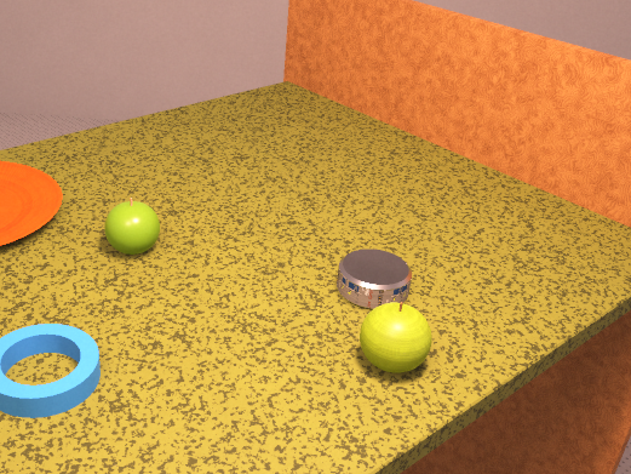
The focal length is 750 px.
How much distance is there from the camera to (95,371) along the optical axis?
0.71 metres

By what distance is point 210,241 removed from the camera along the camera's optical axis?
3.178 feet

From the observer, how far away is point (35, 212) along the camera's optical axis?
971 millimetres

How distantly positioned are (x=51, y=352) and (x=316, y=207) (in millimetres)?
450

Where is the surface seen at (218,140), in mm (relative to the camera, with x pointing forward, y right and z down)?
(1251, -163, -163)

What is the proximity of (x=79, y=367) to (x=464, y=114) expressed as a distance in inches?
30.90

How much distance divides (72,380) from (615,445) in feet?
2.96

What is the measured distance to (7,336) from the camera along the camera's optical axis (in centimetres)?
73.2

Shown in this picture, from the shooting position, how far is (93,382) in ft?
2.32

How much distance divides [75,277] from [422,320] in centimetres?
40.7

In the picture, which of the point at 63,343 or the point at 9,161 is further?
the point at 9,161

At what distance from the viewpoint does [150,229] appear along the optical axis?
0.90m

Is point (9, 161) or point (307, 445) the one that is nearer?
point (307, 445)

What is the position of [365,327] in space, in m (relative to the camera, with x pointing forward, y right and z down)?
(0.764, 0.049, 0.091)

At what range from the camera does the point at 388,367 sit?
75.6cm

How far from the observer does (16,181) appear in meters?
1.04
